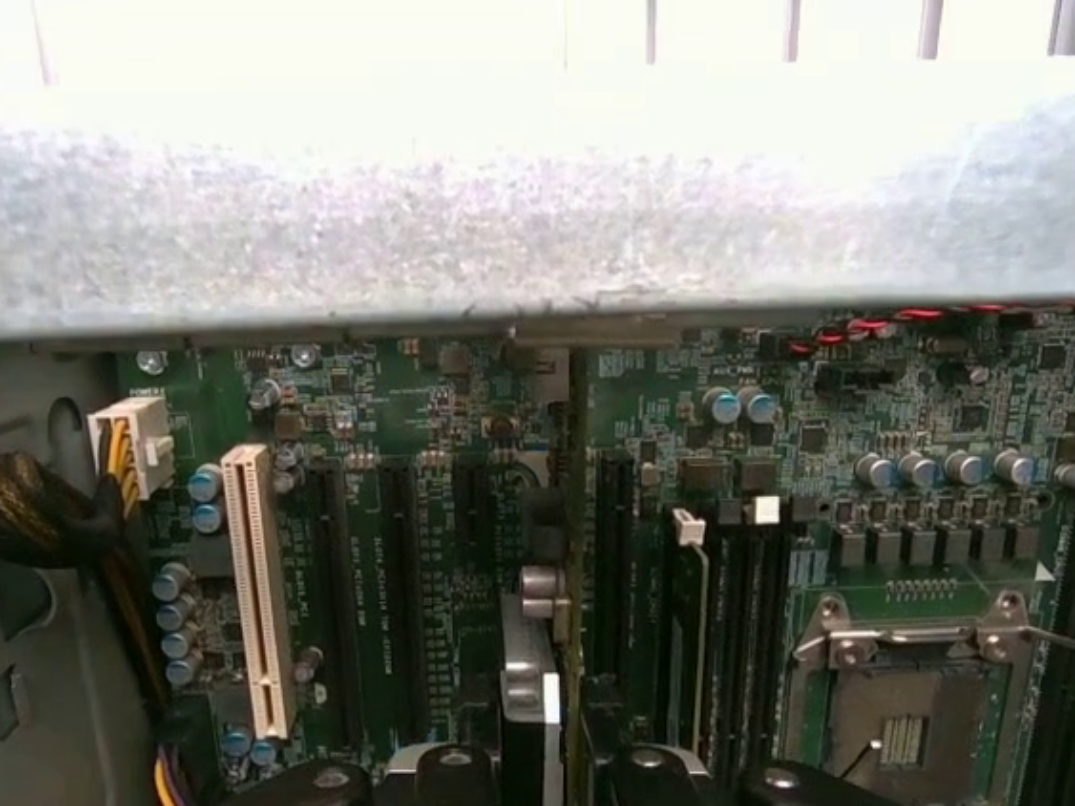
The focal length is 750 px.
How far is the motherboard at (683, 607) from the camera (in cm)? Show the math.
Real span ≈ 27.3 cm
Edges: (163, 635), (1062, 587)
Span in pixels = sqrt((1062 - 163)^2 + (635 - 587)^2) = 900 px
Distance = focal length * real span / span in pixels = 750 * 27.3 / 900 = 22.8 cm
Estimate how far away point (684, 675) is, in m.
0.23
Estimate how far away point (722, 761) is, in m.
0.24
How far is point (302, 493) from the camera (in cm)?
21.3
